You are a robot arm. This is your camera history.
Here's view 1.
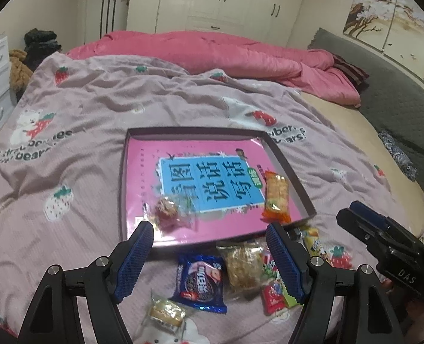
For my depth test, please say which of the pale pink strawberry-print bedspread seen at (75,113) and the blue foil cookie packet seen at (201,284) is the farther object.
pale pink strawberry-print bedspread
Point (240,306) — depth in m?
0.186
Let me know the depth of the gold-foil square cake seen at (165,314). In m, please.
0.149
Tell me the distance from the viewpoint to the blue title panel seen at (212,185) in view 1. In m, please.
0.306
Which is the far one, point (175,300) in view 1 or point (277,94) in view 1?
point (277,94) in view 1
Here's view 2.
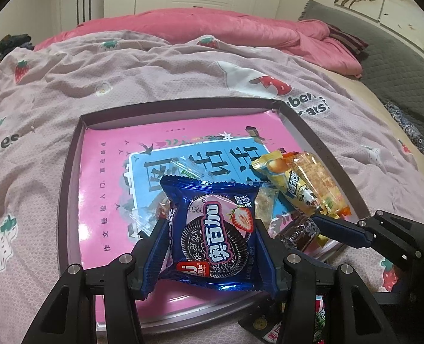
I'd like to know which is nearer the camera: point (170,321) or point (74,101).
point (170,321)
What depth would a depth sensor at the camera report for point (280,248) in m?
0.085
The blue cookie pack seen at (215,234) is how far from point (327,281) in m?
0.065
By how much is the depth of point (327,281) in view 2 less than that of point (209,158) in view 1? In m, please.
0.286
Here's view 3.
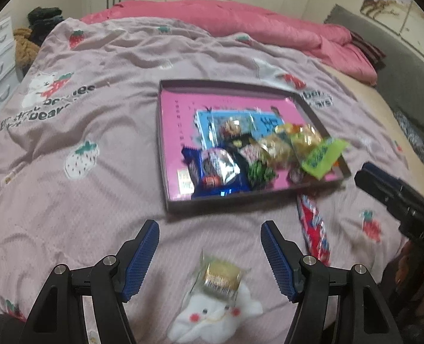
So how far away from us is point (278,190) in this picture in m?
0.205
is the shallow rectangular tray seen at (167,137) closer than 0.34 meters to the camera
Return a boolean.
True
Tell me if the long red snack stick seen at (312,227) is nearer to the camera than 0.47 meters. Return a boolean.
True
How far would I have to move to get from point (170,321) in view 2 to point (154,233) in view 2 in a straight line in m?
0.068
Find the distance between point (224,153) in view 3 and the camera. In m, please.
0.221
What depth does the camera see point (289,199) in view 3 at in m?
0.239
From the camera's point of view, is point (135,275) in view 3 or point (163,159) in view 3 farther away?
point (163,159) in view 3
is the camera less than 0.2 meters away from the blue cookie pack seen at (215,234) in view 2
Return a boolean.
True
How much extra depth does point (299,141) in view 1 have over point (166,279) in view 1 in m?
0.247
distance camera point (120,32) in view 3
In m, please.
0.364
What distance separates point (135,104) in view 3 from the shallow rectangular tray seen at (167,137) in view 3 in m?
0.087
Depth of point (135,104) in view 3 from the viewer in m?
0.268
